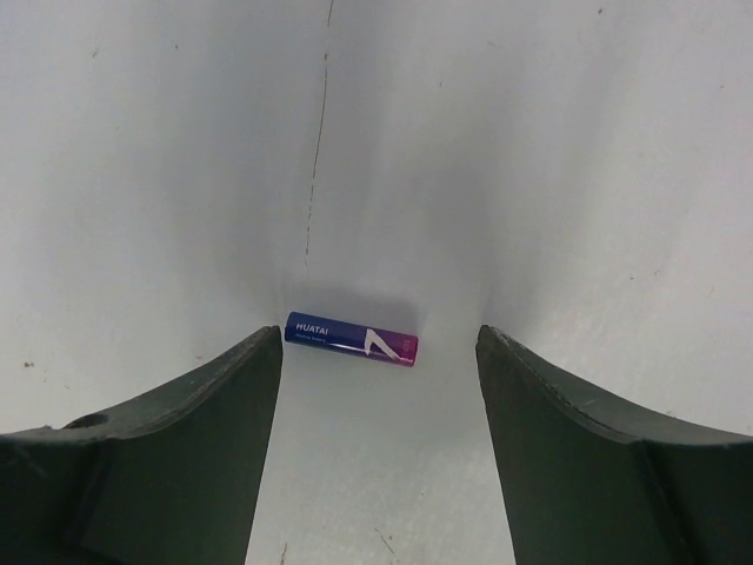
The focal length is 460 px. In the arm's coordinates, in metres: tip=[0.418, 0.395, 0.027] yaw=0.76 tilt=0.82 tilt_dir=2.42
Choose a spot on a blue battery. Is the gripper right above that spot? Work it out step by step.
Blue battery: at (352, 338)
Going straight down, the gripper lands at: (377, 337)
Error right in the picture ≈ -0.008 m
Error up in the picture ≈ 0.000 m
Picture right, in the arm's axes = (cos(yaw), sin(yaw)) = (cos(0.76), sin(0.76)) = (0.725, 0.689)
Picture up, in the arm's axes = (-sin(yaw), cos(yaw)) = (-0.689, 0.725)
Move = error right × picture right + error up × picture up = -0.008 × (0.725, 0.689) + 0.000 × (-0.689, 0.725) = (-0.006, -0.006) m
New position = tip + move = (0.418, 0.395) + (-0.006, -0.006) = (0.412, 0.389) m
Length of the move = √((-0.006)² + (-0.006)²) = 0.008 m
Lined up (within 0.02 m)? 0.008 < 0.02, so yes
